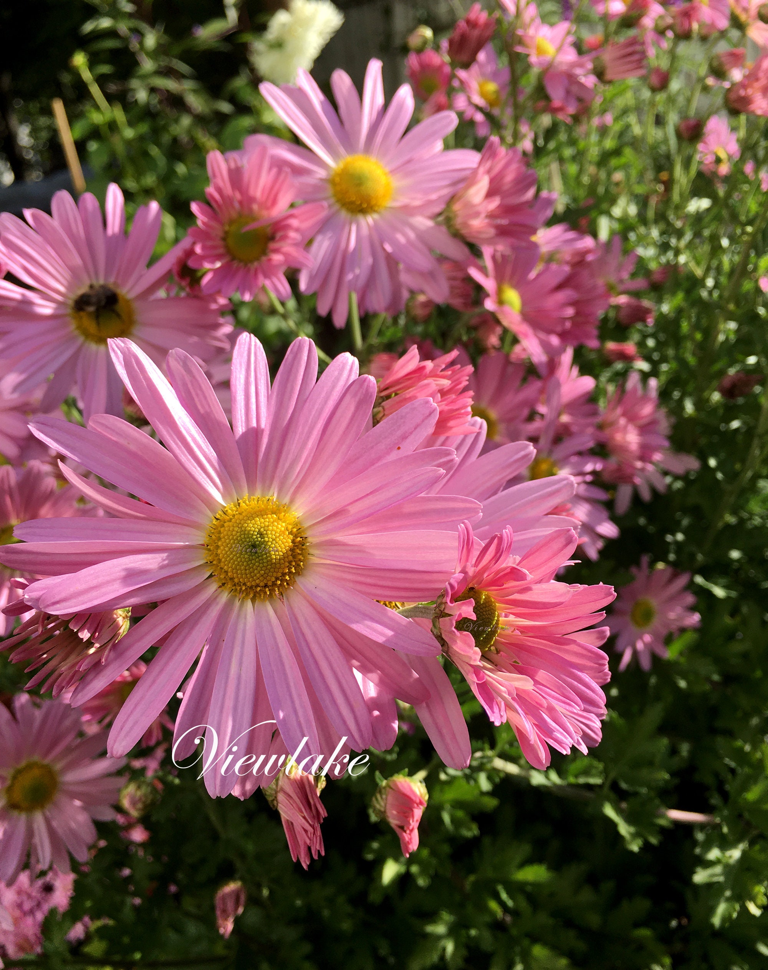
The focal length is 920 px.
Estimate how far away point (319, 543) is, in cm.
17.9
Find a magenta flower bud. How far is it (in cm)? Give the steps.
Location: (403, 808)
Edge pixels: (396, 775), (409, 854)
Apparent size = √((409 - 396)² + (854 - 775)²) = 80 px
Actual size ≈ 1.7 cm
Distance from the camera = focal length × actual size / apparent size = 920 × 1.7 / 80 = 19.6 cm
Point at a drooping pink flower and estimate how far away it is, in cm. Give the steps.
Location: (370, 190)
Edge pixels: (343, 72), (398, 310)
Apparent size = √((398 - 343)² + (310 - 72)²) = 244 px
Actual size ≈ 7.1 cm
Distance from the camera = focal length × actual size / apparent size = 920 × 7.1 / 244 = 26.8 cm
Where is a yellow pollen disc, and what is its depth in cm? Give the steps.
Location: (256, 547)
Edge pixels: (247, 496), (264, 599)
Apparent size = √((264 - 247)² + (599 - 496)²) = 104 px
Actual size ≈ 2.0 cm
Distance from the camera = focal length × actual size / apparent size = 920 × 2.0 / 104 = 17.7 cm
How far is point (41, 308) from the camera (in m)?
0.24
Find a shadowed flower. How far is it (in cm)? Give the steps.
Location: (651, 612)
Edge pixels: (621, 669), (674, 569)
Apparent size = √((674 - 621)² + (669 - 569)²) = 113 px
Actual size ≈ 4.4 cm
Distance from the camera = focal length × actual size / apparent size = 920 × 4.4 / 113 = 35.8 cm
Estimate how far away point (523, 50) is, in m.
0.29
